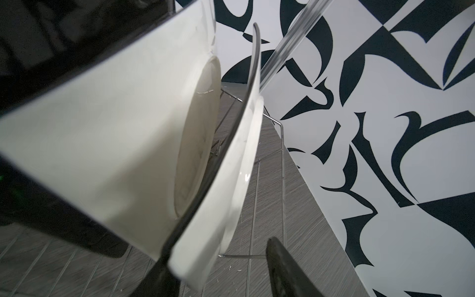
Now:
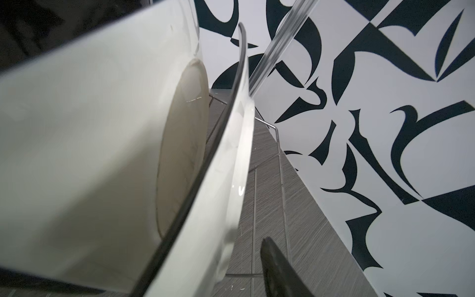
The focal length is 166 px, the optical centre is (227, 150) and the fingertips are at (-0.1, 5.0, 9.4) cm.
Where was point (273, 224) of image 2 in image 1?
[272, 215]
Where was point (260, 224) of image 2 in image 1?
[260, 214]
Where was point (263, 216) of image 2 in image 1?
[263, 207]
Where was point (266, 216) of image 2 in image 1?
[266, 208]
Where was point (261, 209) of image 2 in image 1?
[261, 200]
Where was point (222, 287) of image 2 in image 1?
[221, 266]
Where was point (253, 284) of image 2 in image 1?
[250, 266]
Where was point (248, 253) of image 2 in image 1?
[247, 239]
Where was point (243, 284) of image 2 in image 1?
[241, 266]
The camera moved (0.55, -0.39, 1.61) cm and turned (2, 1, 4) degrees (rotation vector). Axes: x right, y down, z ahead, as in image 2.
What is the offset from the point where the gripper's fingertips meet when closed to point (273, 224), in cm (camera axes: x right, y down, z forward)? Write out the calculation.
In image 1: (272, 215)
Lens distortion: small
With the camera's turn undone = (272, 215) rotated by (-2, -1, -4) degrees = (274, 218)
Parallax in y = 218 - 224 = -6 px, too small to triangulate
Depth by eye ≈ 33.1 cm
Right of the camera ≈ 9.4 cm
Down from the camera ≈ 13.8 cm
From the fingertips = (right, down, depth) - fingertips = (9.4, 13.8, 33.1) - (-0.1, 5.0, 9.4) = (9.5, 8.8, 23.7) cm
Between the fingers? no
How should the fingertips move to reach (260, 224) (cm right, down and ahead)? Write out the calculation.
In image 1: (260, 214)
Lens distortion: small
With the camera's turn undone = (260, 214) rotated by (-2, -1, -4) degrees = (262, 218)
Parallax in y = 218 - 224 = -6 px, too small to triangulate
Depth by eye ≈ 31.8 cm
Right of the camera ≈ 6.4 cm
Down from the camera ≈ 13.2 cm
From the fingertips = (right, down, depth) - fingertips = (6.4, 13.2, 31.8) - (-0.1, 5.0, 9.4) = (6.5, 8.2, 22.4) cm
Between the fingers? no
